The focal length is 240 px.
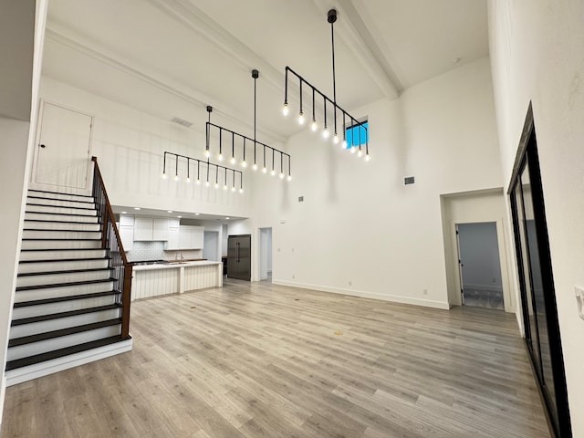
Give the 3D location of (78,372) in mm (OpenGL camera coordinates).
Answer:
(-2481, -1782, -2814)

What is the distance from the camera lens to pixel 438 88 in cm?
542

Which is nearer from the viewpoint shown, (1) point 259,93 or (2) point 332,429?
(2) point 332,429

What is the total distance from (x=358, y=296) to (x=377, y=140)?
4.07m

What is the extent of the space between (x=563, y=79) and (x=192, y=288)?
832 cm

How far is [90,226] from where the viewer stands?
4957mm

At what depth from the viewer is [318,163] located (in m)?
7.64

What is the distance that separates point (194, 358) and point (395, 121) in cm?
638

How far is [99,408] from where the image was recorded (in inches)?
86.6

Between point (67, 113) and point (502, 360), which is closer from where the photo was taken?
point (502, 360)

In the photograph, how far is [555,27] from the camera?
3.00 feet

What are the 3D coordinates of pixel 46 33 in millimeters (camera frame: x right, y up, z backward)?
(-4115, 3119, -4078)

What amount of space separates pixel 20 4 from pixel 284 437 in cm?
307

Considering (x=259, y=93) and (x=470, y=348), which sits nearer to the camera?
(x=470, y=348)

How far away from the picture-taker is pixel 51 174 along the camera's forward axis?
18.7 ft

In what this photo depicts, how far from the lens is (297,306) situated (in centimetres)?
563

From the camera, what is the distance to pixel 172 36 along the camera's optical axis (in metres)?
4.31

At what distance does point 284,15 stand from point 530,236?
4.51 meters

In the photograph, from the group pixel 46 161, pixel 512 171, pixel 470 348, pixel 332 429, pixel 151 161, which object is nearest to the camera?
pixel 332 429

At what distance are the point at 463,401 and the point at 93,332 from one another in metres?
4.41

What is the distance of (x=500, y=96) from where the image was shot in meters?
3.25

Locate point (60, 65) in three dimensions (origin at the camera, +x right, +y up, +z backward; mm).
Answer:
(-4905, 3261, -5148)

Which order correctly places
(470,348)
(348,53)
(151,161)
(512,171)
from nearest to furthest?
(512,171) < (470,348) < (348,53) < (151,161)
